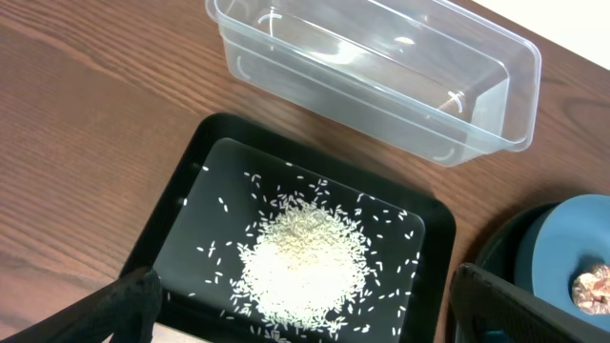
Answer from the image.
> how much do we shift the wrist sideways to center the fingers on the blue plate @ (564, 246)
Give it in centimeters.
Right 30.3 centimeters
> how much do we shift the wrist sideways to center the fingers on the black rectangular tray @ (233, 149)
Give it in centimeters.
Left 7.7 centimeters
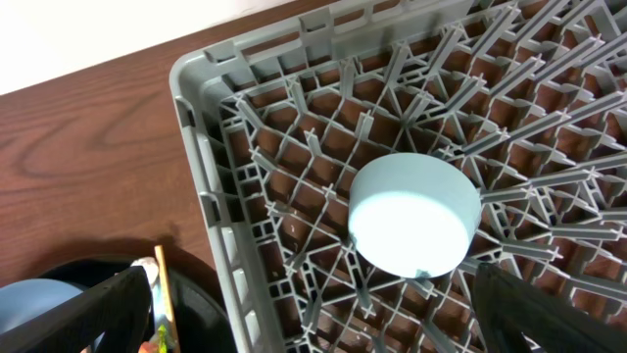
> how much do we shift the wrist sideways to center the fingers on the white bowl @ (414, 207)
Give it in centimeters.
Right 8.0 centimeters
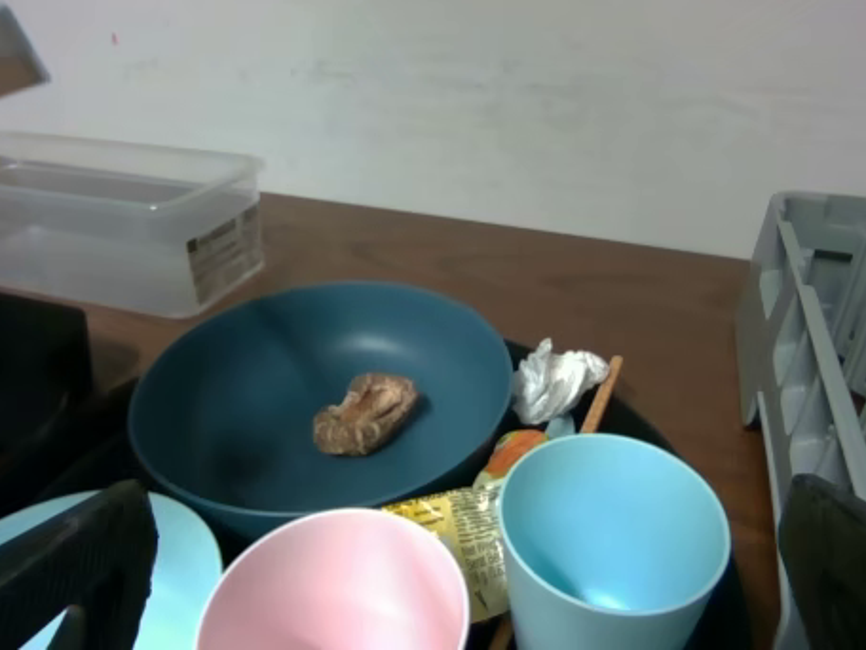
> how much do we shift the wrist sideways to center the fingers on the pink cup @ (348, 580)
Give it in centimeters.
Left 4.1 centimeters
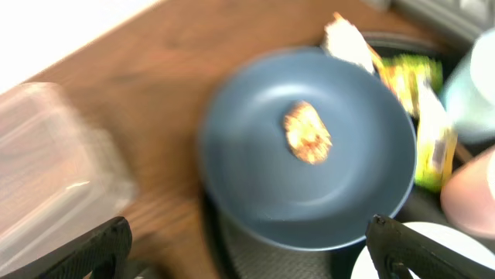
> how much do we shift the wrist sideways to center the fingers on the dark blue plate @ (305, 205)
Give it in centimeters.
Right 5.7 centimeters
